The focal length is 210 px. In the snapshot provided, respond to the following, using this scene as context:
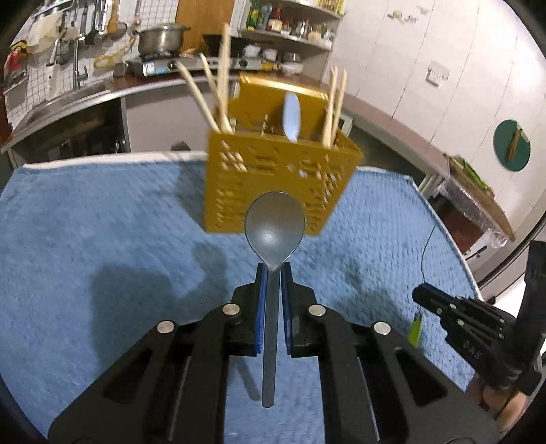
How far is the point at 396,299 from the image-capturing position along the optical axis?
0.237 m

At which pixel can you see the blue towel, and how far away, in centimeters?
(102, 239), 19.2 centimeters

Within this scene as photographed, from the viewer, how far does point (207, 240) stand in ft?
0.774

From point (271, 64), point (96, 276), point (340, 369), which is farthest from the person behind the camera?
point (271, 64)

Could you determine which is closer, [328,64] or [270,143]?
[270,143]

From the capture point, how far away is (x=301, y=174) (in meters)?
0.203

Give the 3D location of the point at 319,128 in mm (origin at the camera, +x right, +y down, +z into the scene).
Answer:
(59, -113, 244)

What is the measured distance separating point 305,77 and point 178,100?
1.070 metres

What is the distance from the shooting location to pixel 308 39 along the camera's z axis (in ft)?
3.727

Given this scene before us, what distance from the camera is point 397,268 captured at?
27.6cm

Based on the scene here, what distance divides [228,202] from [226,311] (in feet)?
0.502

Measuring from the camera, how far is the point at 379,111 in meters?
1.172

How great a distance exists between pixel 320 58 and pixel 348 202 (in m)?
1.637

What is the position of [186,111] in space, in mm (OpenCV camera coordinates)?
(-445, -550, 926)

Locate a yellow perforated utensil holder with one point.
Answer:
(279, 184)

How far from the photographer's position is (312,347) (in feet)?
0.208

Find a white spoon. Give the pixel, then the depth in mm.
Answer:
(291, 115), 214 mm

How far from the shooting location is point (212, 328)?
0.065 metres

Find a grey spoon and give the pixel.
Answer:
(274,225)

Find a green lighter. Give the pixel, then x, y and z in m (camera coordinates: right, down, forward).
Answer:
[416, 329], at (0.188, 0.146, 0.200)

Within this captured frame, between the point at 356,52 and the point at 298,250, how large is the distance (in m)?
1.665

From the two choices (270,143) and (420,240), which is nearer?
(270,143)
